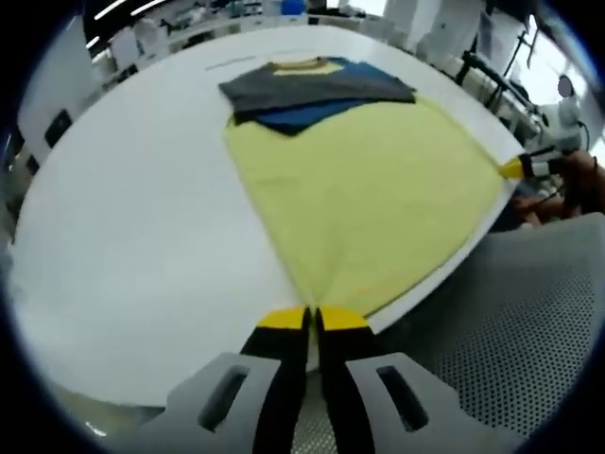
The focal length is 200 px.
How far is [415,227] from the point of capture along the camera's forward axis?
6.21 inches

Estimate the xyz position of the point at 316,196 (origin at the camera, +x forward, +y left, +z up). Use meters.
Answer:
(0.170, -0.005, 0.022)

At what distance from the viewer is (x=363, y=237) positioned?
0.151 metres

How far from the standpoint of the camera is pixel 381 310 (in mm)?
127

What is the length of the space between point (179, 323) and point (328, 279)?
12.0 centimetres

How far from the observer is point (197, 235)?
149 millimetres

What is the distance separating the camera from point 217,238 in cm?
14.9

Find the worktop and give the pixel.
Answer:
(123,208)

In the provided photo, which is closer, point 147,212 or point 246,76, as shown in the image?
point 147,212

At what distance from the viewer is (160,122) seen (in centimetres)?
22.7

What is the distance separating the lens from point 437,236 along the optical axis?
156 millimetres

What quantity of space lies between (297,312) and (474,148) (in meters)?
0.352

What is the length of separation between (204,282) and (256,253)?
0.047m

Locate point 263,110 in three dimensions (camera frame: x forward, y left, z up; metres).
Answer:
(0.224, 0.060, 0.143)

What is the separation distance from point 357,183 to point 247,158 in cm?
11.1

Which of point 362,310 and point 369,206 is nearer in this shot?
point 362,310

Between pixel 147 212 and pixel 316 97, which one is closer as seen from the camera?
pixel 147 212

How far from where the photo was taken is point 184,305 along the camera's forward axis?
12.2cm

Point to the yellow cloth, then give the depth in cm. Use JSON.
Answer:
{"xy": [364, 194], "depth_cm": 17.3}
